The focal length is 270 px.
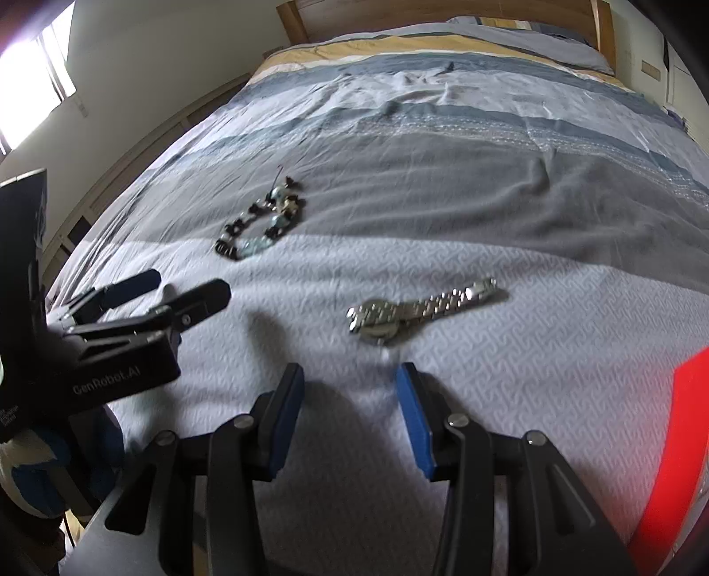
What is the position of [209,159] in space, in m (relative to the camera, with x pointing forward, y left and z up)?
(0.363, 0.232, 0.228)

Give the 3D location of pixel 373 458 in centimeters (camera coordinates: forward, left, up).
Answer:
(9.6, -0.9, -6.5)

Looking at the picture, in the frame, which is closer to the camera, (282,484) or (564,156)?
(282,484)

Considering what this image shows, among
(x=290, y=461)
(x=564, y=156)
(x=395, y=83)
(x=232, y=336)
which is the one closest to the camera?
(x=290, y=461)

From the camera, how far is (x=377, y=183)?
0.193 m

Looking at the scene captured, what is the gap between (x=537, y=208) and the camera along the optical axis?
14.4cm

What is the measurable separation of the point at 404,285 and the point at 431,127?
20.8cm

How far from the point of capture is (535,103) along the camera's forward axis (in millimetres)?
253

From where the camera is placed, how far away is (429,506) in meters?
0.080

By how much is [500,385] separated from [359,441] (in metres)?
0.064

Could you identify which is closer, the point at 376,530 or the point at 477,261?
the point at 376,530

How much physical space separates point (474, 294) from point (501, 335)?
0.99 inches

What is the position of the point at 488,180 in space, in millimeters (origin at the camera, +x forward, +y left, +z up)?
(169, -102, 87)

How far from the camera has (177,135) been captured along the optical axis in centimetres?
109.4

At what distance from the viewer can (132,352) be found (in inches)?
2.96

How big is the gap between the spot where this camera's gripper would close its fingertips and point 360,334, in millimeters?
19

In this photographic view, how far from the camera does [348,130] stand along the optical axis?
10.54 inches

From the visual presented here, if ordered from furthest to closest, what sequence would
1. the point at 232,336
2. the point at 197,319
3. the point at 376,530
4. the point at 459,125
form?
the point at 459,125 → the point at 232,336 → the point at 197,319 → the point at 376,530

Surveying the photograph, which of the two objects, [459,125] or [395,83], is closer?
[459,125]

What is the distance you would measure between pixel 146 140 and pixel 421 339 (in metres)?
1.599

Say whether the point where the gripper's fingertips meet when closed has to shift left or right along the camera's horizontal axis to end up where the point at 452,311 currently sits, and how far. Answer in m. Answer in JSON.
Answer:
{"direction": "right", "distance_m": 0.048}

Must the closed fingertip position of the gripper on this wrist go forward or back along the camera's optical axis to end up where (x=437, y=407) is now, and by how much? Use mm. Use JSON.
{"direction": "back", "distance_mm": 45}

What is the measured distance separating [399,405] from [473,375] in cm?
3.4

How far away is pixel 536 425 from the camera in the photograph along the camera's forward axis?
0.275ft

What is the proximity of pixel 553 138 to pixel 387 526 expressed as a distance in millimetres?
350

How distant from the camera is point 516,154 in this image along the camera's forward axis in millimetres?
183

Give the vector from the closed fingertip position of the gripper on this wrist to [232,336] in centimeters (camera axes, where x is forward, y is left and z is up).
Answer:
(1.8, 6.9, 1.4)
